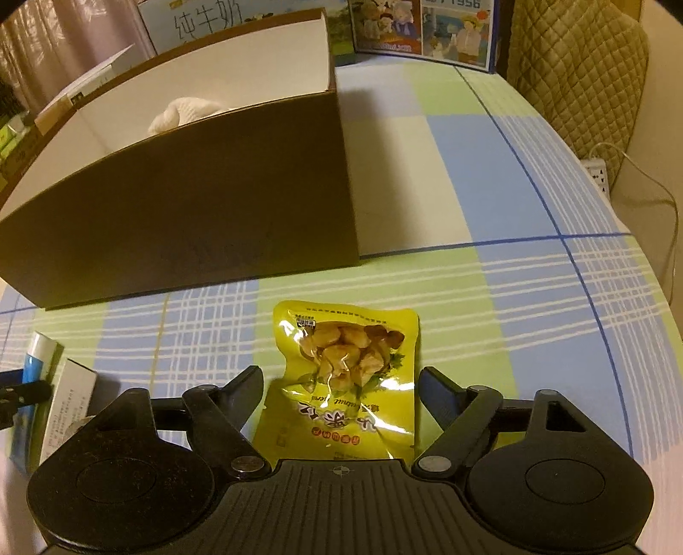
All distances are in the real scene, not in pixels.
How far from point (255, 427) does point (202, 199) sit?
0.12m

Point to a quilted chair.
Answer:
(572, 64)

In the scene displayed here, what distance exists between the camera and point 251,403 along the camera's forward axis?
4.60 inches

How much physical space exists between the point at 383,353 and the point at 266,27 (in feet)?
1.09

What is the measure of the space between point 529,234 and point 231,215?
0.662 ft

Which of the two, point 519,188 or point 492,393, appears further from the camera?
point 519,188

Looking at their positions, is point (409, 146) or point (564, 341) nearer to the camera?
point (564, 341)

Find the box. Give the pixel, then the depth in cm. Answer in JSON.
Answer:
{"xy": [192, 205], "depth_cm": 14.7}

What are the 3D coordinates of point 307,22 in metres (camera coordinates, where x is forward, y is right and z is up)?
(0.236, -0.035, 0.280)

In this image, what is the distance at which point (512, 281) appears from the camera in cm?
18.6

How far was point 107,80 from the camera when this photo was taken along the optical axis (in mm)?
291

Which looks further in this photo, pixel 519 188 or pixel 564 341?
pixel 519 188

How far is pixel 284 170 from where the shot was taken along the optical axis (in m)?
0.14

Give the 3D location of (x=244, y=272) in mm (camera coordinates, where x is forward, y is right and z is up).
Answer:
(204, -64, 15)

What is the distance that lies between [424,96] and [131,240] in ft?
1.11

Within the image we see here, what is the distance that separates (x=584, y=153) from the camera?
1.708 feet

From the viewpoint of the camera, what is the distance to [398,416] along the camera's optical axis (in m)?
0.15

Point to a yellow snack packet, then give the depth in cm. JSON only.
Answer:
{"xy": [345, 376], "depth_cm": 15.4}

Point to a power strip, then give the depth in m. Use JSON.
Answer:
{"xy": [600, 170], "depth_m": 0.496}

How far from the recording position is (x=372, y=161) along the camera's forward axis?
25.9 centimetres

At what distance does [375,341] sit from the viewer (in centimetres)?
17.0
